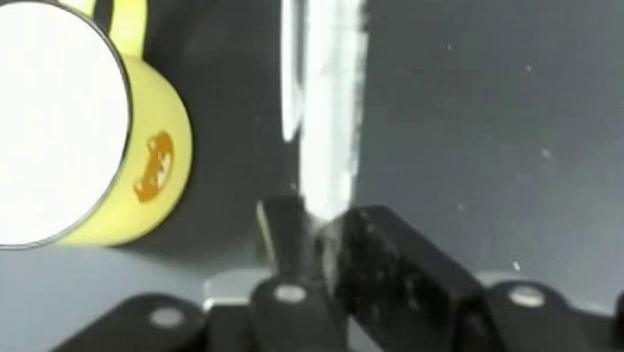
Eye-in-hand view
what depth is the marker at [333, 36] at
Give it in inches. It's about 6.0 inches away.
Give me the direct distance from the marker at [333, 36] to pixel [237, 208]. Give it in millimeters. roughly 238 millimeters
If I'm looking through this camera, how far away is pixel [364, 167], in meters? Maybe 0.375 meters.
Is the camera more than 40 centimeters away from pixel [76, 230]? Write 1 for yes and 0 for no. 0
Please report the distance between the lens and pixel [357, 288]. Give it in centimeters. 16.9 centimeters from the camera.
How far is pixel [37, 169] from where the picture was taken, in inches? The camera is 12.2 inches from pixel [37, 169].
